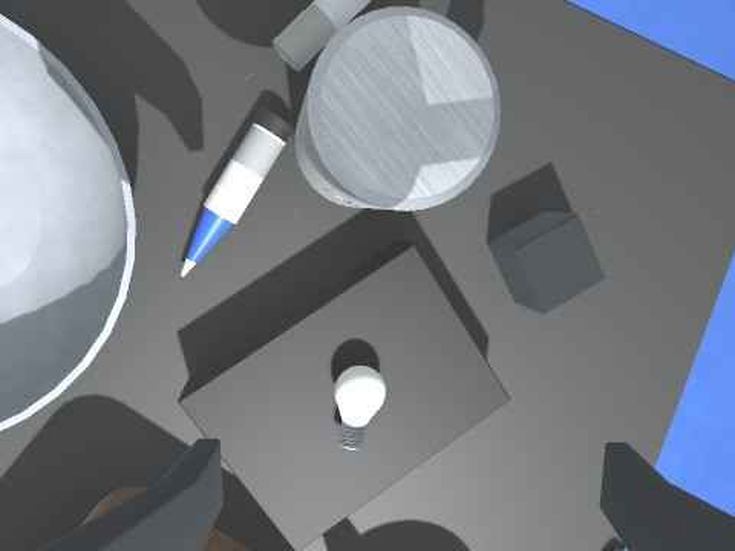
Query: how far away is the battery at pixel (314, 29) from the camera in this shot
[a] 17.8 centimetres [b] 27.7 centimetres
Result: b
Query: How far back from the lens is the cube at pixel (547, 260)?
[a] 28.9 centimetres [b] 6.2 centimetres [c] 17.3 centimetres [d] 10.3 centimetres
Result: a
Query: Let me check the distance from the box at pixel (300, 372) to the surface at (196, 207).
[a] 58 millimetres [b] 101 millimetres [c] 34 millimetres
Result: b
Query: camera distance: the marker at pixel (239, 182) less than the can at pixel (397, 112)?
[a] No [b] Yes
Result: a
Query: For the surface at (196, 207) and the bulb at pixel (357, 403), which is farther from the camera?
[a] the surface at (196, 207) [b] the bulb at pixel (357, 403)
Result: a
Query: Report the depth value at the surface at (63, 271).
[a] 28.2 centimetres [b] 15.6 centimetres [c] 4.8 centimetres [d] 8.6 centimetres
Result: a
